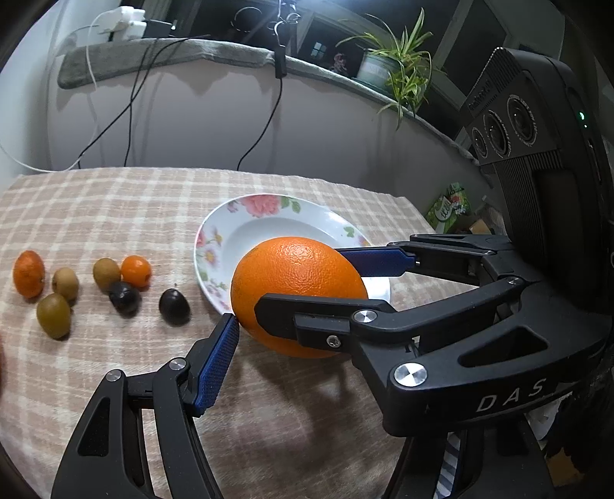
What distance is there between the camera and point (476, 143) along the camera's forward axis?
3.73 inches

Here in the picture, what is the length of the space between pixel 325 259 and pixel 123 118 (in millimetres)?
480

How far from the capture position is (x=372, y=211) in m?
0.393

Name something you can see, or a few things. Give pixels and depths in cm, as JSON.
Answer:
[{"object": "potted plant", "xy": [392, 73], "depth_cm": 33.1}]

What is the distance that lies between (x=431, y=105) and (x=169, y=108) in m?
1.696

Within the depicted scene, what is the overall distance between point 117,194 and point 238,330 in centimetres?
24.3

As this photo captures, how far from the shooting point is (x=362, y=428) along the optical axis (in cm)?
13.8

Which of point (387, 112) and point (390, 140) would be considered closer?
point (387, 112)

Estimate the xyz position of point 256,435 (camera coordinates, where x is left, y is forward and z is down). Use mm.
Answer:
(29, 117, 116)

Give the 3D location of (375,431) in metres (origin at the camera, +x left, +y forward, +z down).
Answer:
(-0.057, 0.139, 0.137)

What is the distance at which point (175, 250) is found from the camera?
19.9cm

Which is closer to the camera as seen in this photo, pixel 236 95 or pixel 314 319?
pixel 314 319

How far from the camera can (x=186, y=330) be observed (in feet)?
0.501

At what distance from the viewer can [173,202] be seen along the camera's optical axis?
9.51 inches

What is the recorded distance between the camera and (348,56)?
0.866 m

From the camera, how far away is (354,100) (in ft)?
1.420

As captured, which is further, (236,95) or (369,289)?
(236,95)
